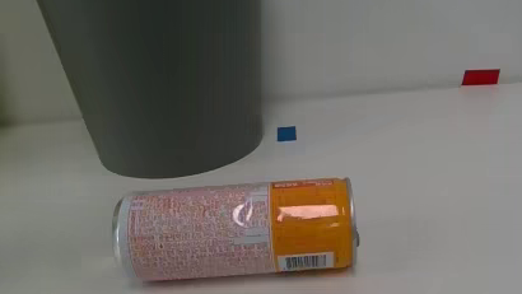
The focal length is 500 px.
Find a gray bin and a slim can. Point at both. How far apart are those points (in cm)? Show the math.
Gray bin: at (147, 5), depth ≈ 34.7 cm
Slim can: at (238, 229), depth ≈ 27.1 cm
Offset in the image plane ≈ 16.9 cm
Depth offset = 34.7 - 27.1 = 7.6 cm
Total distance = √(offset in the image plane² + depth offset²) = √(16.9² + 7.6²) = 18.5 cm
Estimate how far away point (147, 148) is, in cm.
41.0
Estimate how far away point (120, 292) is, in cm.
29.2
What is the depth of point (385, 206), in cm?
36.2
